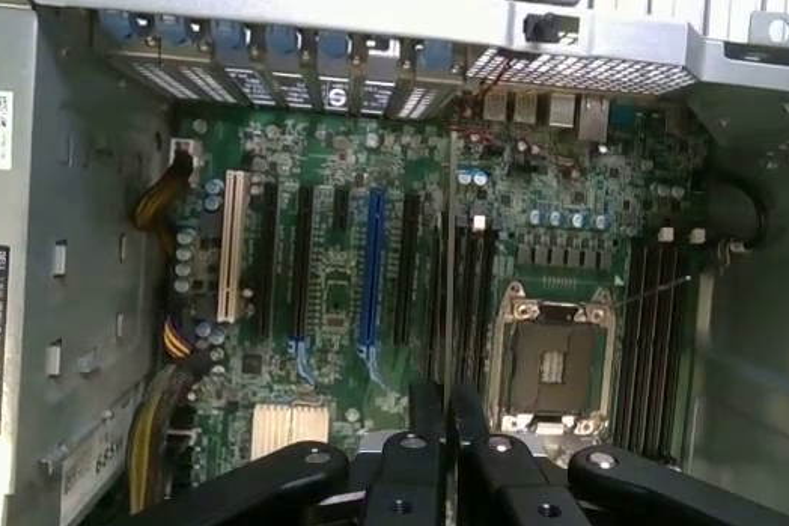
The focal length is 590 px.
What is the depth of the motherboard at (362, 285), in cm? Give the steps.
Physical size ≈ 28.0 cm
Edge pixels: (169, 295), (629, 273)
Size in pixels = √((629 − 169)² + (295 − 273)²) = 461 px
Depth = focal length × physical size / size in pixels = 590 × 28.0 / 461 = 35.8 cm
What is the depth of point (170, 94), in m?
0.324
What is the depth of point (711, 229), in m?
0.362
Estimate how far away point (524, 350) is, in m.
0.367
